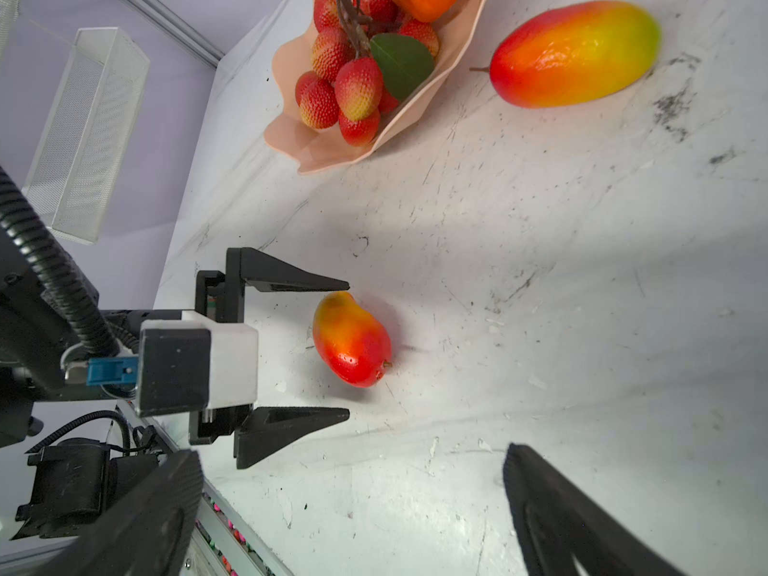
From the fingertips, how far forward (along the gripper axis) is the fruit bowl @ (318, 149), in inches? roughly 11.1 in
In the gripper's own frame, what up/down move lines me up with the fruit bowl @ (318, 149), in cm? 5.0 cm up
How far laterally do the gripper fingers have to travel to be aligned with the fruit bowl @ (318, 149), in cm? 2.7 cm left
